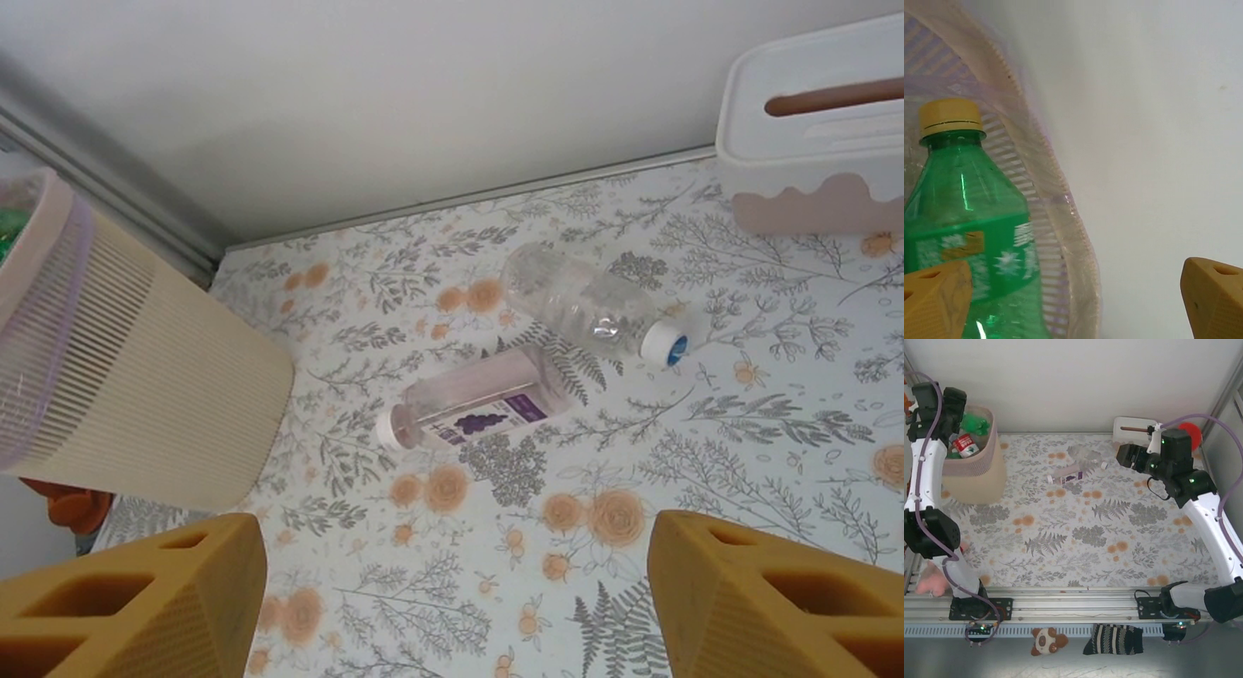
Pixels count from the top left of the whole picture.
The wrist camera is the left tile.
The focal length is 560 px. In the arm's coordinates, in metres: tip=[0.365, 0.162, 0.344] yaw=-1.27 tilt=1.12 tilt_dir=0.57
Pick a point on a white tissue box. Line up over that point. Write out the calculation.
White tissue box: pixel (819, 142)
Going straight down, the gripper lands at: (719, 661)
Gap right in the image ≈ 0.147 m
Gap up in the image ≈ 0.287 m
Image right, in the arm's axes = (cos(yaw), sin(yaw)) = (cos(-1.27), sin(-1.27)) = (0.296, -0.955)
Image up, in the arm's axes = (-sin(yaw), cos(yaw)) = (0.955, 0.296)
Move = gap right × image right + gap up × image up = 0.147 × (0.296, -0.955) + 0.287 × (0.955, 0.296) = (0.318, -0.055) m
Target = tip + move = (0.365, 0.162) + (0.318, -0.055) = (0.683, 0.107) m
Length of the move = √(0.318² + (-0.055)²) = 0.323 m
Lined up already (within 0.02 m)? 0.323 ≥ 0.02, so no
